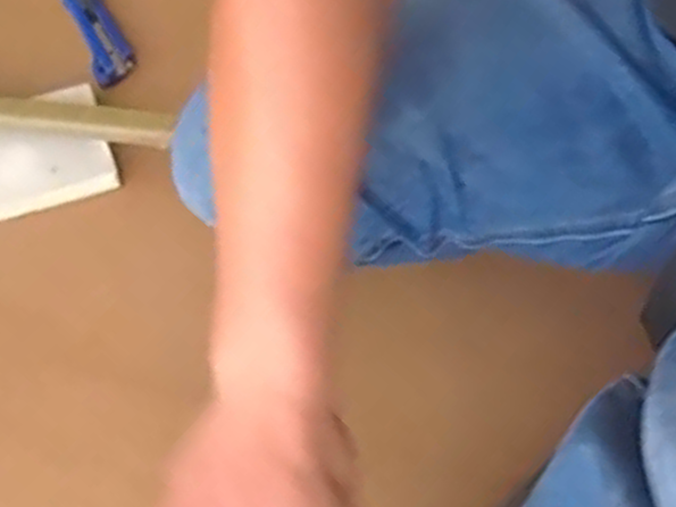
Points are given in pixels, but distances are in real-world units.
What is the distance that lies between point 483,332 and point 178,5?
17.30 inches

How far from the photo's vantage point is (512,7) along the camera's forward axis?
52.3 centimetres

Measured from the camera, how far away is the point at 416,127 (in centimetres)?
51.6

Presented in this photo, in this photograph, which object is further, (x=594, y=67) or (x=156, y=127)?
(x=156, y=127)

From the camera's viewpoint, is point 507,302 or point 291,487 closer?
point 291,487

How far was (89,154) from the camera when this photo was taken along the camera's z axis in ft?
2.21

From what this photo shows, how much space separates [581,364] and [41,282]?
40.0 cm

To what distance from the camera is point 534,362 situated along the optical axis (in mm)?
656

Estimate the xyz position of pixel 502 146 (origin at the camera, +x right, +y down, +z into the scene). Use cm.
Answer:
(9.2, -6.0, 50.7)

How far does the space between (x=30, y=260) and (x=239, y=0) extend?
36.4 centimetres

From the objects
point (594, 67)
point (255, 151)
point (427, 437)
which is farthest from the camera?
point (427, 437)

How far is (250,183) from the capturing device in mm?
393

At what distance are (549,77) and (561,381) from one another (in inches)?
9.60

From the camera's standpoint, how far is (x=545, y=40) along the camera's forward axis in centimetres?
51.0

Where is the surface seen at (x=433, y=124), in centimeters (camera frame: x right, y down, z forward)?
(5.4, -7.4, 51.2)

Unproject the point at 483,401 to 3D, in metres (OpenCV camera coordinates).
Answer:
(0.103, 0.106, 0.650)

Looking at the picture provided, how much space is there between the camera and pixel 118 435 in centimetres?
61.9

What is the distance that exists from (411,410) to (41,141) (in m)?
0.35

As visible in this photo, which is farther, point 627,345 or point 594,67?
point 627,345

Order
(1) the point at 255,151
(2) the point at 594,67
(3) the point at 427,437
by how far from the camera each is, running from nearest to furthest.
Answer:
(1) the point at 255,151 → (2) the point at 594,67 → (3) the point at 427,437

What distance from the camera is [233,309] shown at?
41.1 centimetres

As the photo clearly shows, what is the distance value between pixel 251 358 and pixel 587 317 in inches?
13.11

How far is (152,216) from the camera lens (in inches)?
26.62
